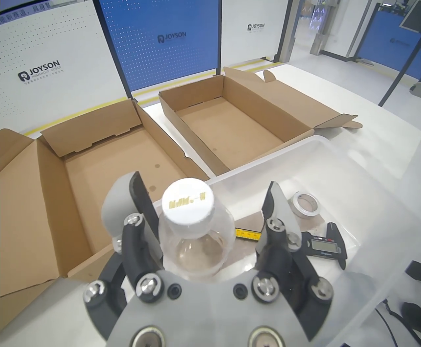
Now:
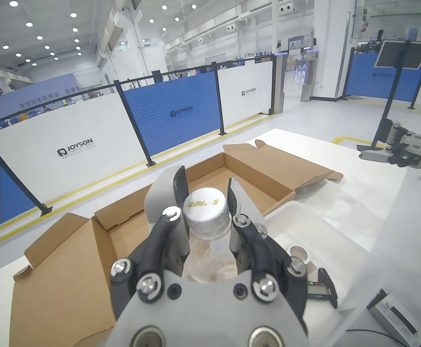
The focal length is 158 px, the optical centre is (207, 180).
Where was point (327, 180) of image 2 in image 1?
[342, 129]
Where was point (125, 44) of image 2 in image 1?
out of view
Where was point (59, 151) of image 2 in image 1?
[20, 74]
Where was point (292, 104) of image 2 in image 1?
[300, 55]
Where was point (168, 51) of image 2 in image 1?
out of view
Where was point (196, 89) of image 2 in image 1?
[194, 10]
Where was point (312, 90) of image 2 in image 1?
[325, 42]
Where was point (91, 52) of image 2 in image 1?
out of view
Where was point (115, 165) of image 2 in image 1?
[88, 99]
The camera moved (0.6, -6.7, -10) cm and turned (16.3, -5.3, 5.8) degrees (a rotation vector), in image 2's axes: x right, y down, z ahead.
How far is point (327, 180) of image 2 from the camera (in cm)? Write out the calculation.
Same point in image 1: (342, 129)
Lens distortion: too large to triangulate
Depth by eye: about 51.8 cm
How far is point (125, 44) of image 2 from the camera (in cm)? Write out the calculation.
Same point in image 1: out of view, so can't triangulate
Depth by eye: about 325.0 cm
